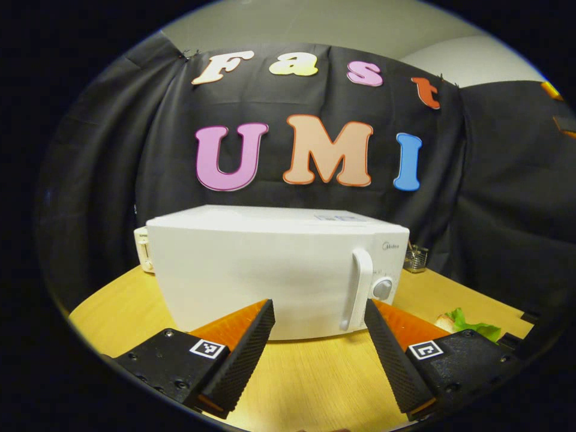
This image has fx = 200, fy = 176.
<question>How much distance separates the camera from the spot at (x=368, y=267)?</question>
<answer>That's 22.1 cm.</answer>
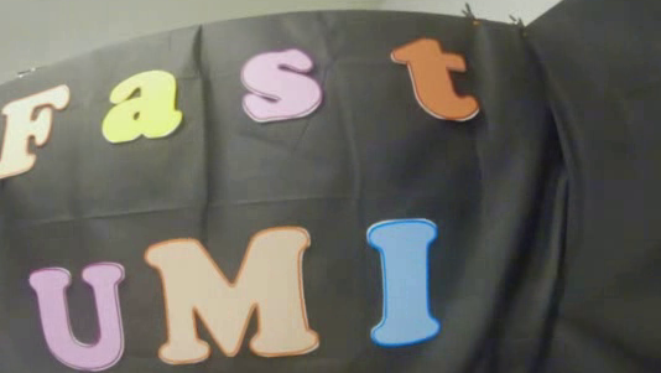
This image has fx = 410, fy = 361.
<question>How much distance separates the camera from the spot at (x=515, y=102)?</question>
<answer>That's 95.9 cm.</answer>
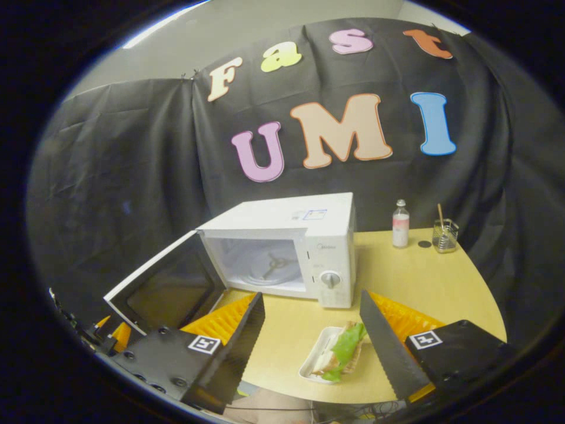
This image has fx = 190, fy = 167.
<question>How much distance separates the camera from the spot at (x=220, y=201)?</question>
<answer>That's 107.9 cm.</answer>
